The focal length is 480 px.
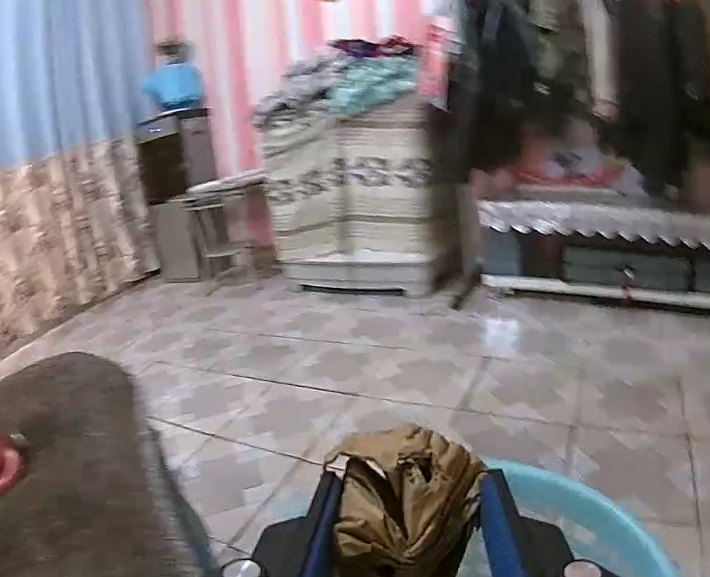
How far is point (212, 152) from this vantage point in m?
2.811

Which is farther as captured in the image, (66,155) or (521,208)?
(66,155)

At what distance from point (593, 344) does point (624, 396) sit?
32.5 cm

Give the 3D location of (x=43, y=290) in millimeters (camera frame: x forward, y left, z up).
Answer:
(2387, 1818, 58)

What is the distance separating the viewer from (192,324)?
2124 millimetres

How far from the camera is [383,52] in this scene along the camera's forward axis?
1.984 metres

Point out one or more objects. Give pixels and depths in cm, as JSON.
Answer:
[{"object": "brown carpet", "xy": [41, 548], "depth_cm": 26.0}, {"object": "crumpled brown paper wad", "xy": [409, 517], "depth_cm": 10.6}]

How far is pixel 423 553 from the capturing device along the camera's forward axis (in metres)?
0.101

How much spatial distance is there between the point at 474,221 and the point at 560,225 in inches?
17.57

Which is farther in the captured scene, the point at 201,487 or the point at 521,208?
the point at 521,208

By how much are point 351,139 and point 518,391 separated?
1.187 meters

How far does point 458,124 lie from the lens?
1.625 m

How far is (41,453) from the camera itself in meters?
0.363

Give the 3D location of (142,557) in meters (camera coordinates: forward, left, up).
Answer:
(0.259, 0.146, -0.169)

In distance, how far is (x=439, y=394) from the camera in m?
1.308

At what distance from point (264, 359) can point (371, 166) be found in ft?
2.835

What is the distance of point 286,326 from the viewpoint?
6.317 ft

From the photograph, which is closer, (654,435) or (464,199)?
(654,435)
